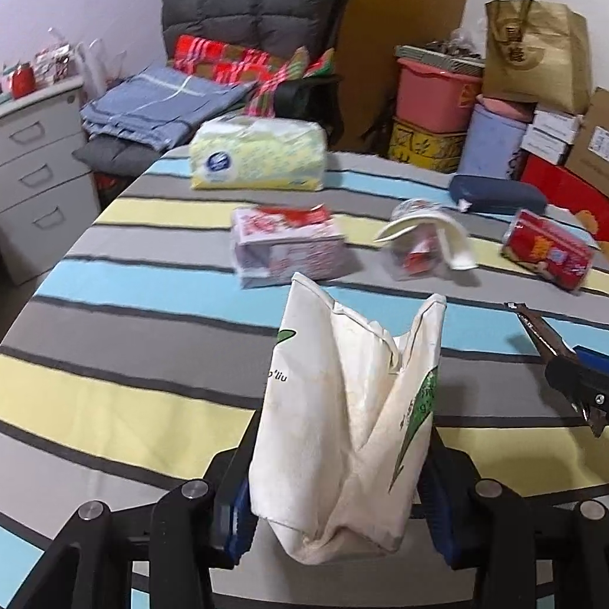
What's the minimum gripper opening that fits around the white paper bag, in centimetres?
4 cm.
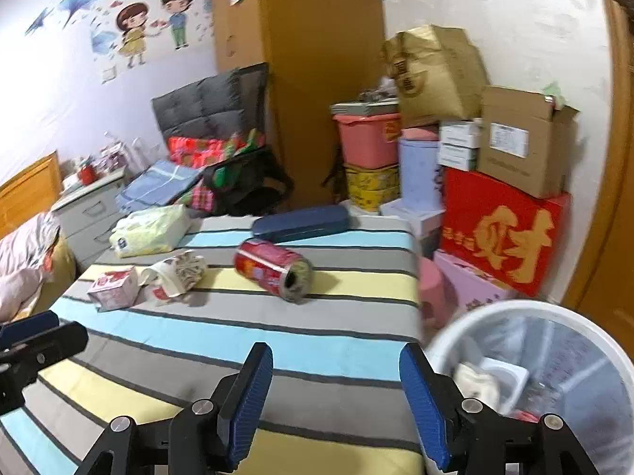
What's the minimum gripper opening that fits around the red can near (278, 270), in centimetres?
5 cm.
